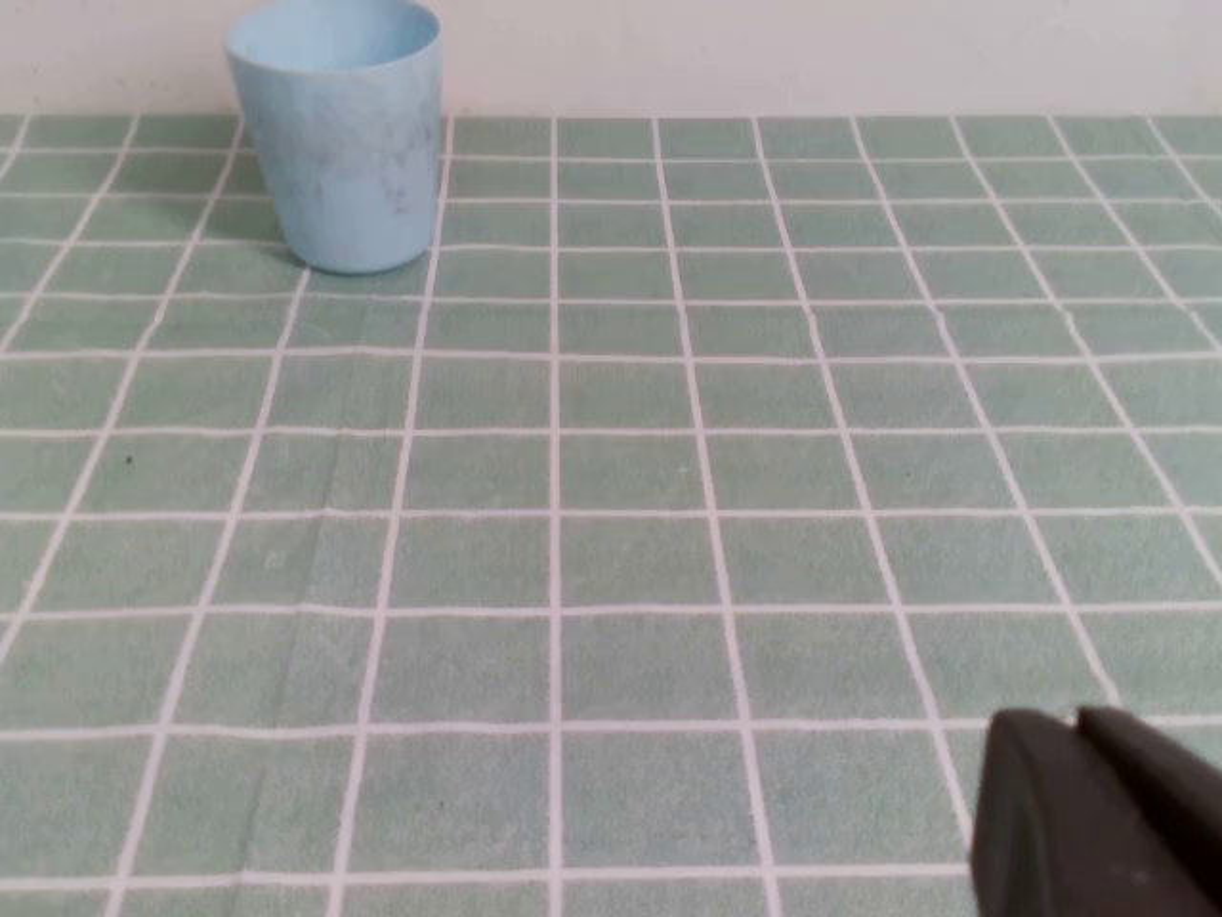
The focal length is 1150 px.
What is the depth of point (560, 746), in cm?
29.1
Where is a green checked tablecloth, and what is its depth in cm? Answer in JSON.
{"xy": [631, 535], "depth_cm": 35.0}
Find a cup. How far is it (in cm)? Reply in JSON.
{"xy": [340, 130], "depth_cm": 40.9}
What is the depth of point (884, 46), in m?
0.555
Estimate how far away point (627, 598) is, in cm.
33.0
